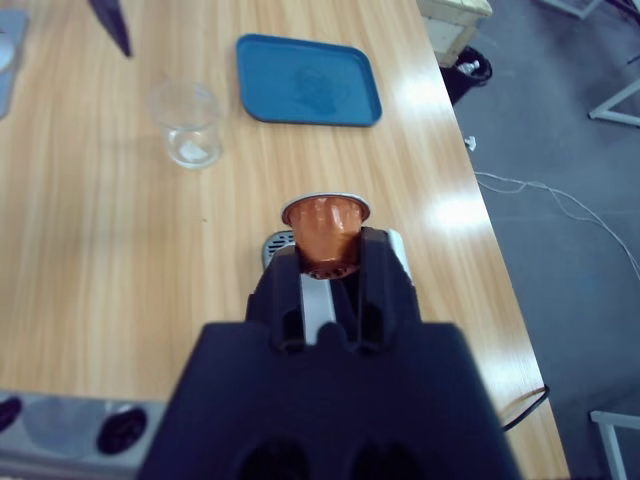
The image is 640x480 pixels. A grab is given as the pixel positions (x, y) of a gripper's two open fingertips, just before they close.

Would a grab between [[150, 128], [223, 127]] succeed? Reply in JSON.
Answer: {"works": true}

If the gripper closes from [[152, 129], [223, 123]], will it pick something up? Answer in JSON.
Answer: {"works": true}

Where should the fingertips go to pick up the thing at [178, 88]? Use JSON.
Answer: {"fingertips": [[151, 124], [223, 125]]}

